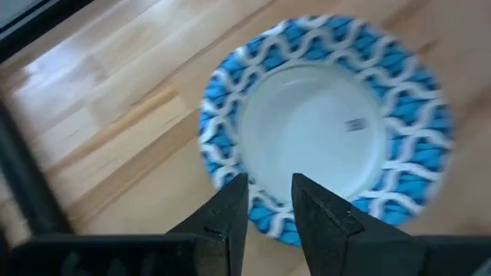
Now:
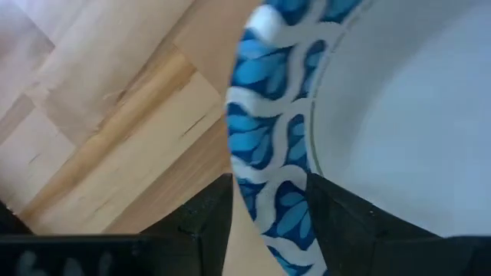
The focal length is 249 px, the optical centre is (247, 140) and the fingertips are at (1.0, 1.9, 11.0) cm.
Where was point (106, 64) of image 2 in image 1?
[133, 87]
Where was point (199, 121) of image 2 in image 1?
[173, 119]
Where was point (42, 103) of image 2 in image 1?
[89, 104]
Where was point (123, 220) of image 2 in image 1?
[116, 174]
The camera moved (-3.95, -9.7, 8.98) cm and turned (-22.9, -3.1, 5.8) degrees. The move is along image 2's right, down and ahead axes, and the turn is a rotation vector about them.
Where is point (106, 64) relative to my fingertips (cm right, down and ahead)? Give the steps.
Same point in image 1: (133, 87)
Lens distortion: small
With the camera's turn undone = (133, 87) rotated by (22.9, 3.1, -5.8) degrees = (120, -16)
Parallax in y = -16 - 64 = -80 px
Pixels from centre = -16 - 140 = -156 px
Depth = (focal length * move down - pixels from centre * move ahead) / parallax = (249 * (-9.7) - (-156) * 8.98) / (-80) = (-2415.3 - (-1400.88)) / (-80) = -1014.42 / (-80) = 12.7 cm
Right of the camera = (x - centre x) * depth / focal length = (106 - 247) * 12.7 / 249 = -7.2 cm
Down from the camera = (y - centre y) * depth / focal length = (64 - 140) * 12.7 / 249 = -3.9 cm
Offset = (right, down, depth) - fingertips = (-7.2, -3.9, 12.7) - (1.0, 1.9, 11.0) = (-8.2, -5.8, 1.7) cm
Between the fingers? no
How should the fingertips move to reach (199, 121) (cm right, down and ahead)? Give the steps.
Same point in image 1: (173, 119)
Lens distortion: small
With the camera's turn undone = (173, 119) rotated by (22.9, 3.1, -5.8) degrees = (173, 19)
Parallax in y = 19 - 121 = -102 px
Pixels from centre = 19 - 140 = -121 px
Depth = (focal length * move down - pixels from centre * move ahead) / parallax = (249 * (-9.7) - (-121) * 8.98) / (-102) = (-2415.3 - (-1086.58)) / (-102) = -1328.72 / (-102) = 13.0 cm
Right of the camera = (x - centre x) * depth / focal length = (199 - 247) * 13.0 / 249 = -2.5 cm
Down from the camera = (y - centre y) * depth / focal length = (121 - 140) * 13.0 / 249 = -1.0 cm
Offset = (right, down, depth) - fingertips = (-2.5, -1.0, 13.0) - (1.0, 1.9, 11.0) = (-3.5, -2.9, 2.0) cm
Between the fingers? no
